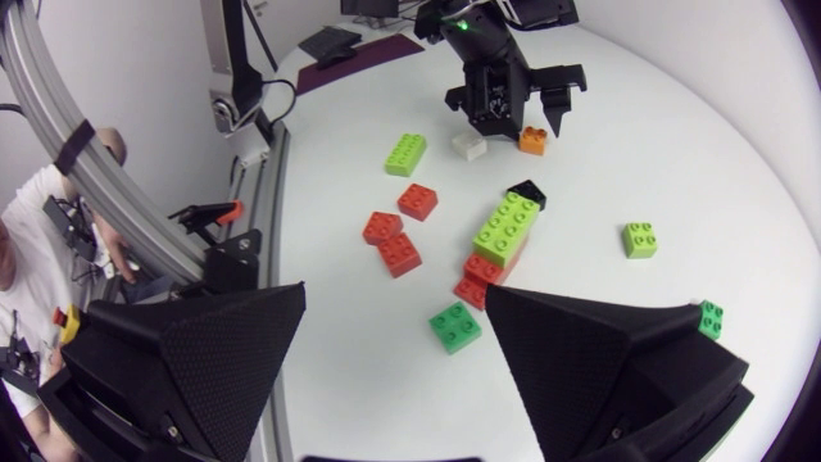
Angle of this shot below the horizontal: 52°
